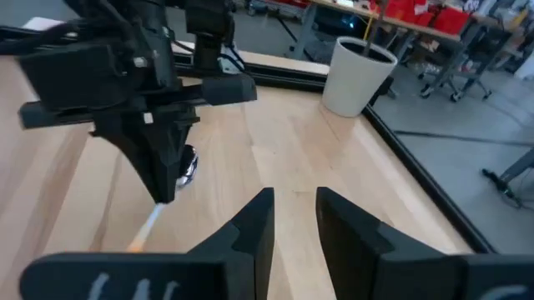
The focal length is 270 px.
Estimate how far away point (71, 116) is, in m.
0.207
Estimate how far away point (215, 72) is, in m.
0.556
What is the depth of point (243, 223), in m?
0.072
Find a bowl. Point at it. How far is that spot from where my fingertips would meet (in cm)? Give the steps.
Where the fingertips would meet: at (294, 197), depth ≈ 10.9 cm
Bowl: at (185, 167), depth ≈ 25.9 cm
Forward = object depth - fingertip depth = 25.9 - 10.9 = 15.0 cm
Right of the fingertips ≈ -9.0 cm
Down from the fingertips ≈ -0.3 cm
Distance = √(forward² + right² + down²) = √(15.0² + (-9.0)² + (-0.3)²) = 17.5 cm
